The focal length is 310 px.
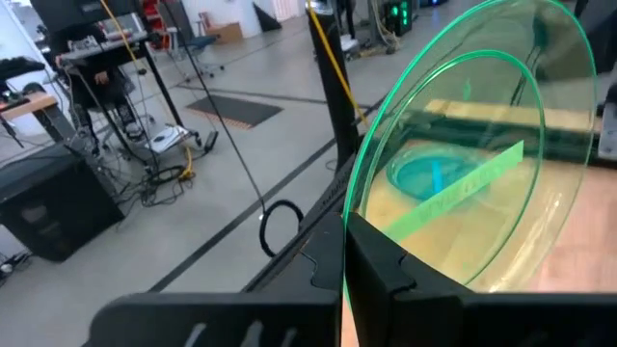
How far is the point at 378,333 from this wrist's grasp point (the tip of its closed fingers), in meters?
0.047

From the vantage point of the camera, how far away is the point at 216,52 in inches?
235.23

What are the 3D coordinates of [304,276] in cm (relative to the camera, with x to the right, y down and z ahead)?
(-0.1, 2.0, 6.4)

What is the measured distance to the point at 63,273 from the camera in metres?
1.841

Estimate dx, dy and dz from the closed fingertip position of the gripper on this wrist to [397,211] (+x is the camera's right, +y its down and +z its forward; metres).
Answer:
(0.029, -0.003, 0.030)

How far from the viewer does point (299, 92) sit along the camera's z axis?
3601mm

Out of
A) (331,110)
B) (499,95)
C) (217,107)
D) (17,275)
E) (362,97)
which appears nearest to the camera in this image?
(499,95)

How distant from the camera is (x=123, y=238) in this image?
2008mm

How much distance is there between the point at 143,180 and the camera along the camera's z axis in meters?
2.473

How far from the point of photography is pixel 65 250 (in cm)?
195.1

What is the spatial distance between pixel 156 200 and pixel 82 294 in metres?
0.787

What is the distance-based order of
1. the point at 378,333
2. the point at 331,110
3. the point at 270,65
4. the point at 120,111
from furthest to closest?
the point at 270,65
the point at 120,111
the point at 331,110
the point at 378,333

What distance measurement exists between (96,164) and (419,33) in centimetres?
451.1

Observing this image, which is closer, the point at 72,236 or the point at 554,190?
the point at 554,190

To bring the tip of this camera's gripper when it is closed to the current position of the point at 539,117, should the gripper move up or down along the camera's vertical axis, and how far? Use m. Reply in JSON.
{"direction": "up", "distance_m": 0.049}

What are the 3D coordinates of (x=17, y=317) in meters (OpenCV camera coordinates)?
(-1.540, 0.742, 1.628)

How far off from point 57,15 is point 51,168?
97.7cm

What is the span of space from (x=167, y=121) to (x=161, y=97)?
794 mm

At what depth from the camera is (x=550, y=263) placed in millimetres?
343

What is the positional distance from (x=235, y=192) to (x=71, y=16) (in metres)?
1.557

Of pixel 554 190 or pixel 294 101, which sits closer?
pixel 554 190

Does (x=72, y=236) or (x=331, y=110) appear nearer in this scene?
(x=331, y=110)

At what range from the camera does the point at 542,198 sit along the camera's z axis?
16.6cm

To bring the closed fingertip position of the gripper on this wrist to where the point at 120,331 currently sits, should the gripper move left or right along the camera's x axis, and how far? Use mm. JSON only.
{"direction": "left", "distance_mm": 32}

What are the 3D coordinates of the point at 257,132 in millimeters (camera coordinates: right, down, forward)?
(-498, -412, 2930)

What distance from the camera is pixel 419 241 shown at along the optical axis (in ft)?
0.489

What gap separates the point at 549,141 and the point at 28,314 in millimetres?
2303
